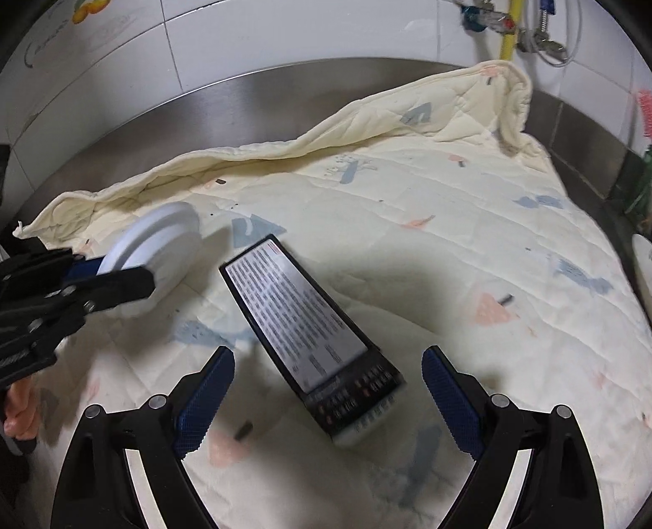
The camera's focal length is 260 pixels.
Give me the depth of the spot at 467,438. 2.4 in
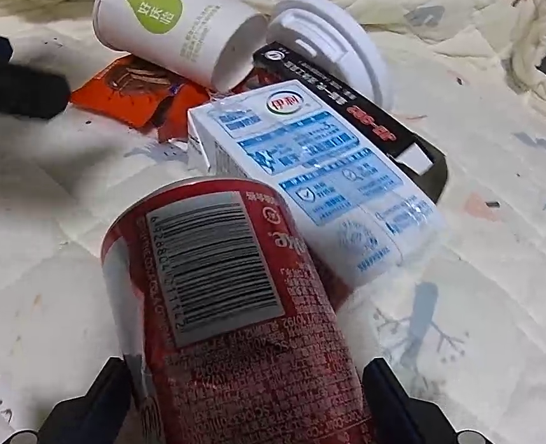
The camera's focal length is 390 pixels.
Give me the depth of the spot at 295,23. 7.6 in
